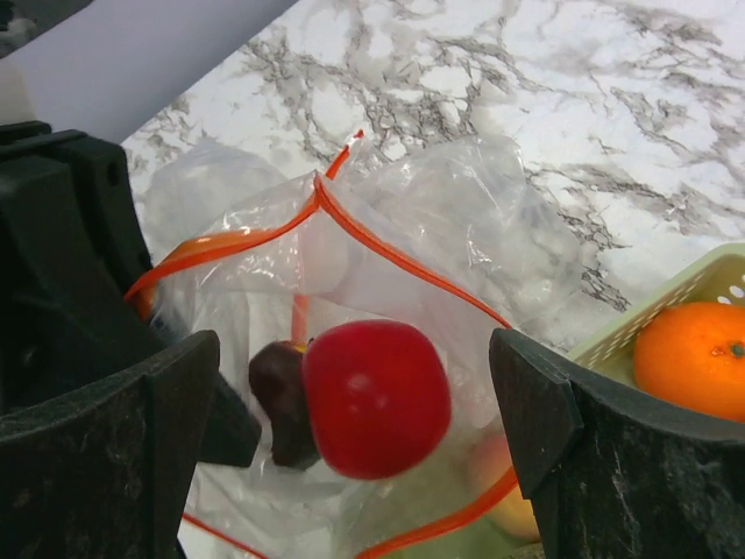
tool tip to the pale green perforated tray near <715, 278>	0.250m
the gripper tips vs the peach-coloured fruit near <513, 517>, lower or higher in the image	higher
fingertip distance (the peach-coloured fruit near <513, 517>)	0.176m
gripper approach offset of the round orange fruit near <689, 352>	0.046m
